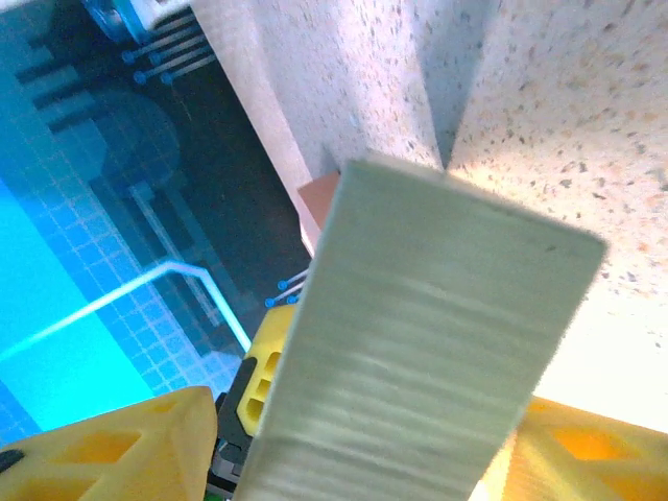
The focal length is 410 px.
point <329, 355> distance to camera: 0.066 m.
greater camera distance (point <234, 162>, point <123, 431>): Point <234, 162>.
camera-to-point <510, 29> distance: 0.123 m.
point <236, 413> camera depth: 0.174 m.
camera depth of point <265, 260>: 0.801 m.
point <325, 101>–point <234, 162> distance: 0.496 m.
depth of point <325, 101>: 0.306 m.
straight-line distance point <236, 413> to point <265, 260>: 0.636 m.
